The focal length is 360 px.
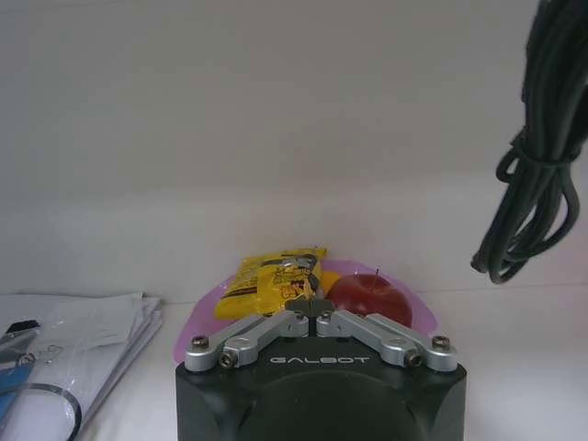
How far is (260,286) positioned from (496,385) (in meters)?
0.217

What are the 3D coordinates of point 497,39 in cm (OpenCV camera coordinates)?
(18.6, -16.5, 32.2)

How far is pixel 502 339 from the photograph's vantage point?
349 millimetres

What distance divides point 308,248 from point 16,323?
0.317 meters

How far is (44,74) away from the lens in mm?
348

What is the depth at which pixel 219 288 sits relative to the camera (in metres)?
0.367

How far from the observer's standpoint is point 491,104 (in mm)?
343

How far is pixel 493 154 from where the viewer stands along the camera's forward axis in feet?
1.185

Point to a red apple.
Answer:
(367,296)

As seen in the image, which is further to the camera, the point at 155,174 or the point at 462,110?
the point at 155,174

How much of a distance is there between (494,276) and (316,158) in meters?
0.240

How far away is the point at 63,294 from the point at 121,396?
0.655 ft

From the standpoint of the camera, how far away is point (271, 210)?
394 millimetres

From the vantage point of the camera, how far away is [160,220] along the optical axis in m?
0.404

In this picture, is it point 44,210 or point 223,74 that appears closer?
point 223,74

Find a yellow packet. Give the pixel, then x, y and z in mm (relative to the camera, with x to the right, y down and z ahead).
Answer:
(267,282), at (-20, 53, 322)

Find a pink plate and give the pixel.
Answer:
(195, 332)

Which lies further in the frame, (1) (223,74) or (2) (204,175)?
(2) (204,175)

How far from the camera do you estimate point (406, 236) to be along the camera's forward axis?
0.400 m

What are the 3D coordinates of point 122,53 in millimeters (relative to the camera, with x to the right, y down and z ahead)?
(-159, -160, 338)
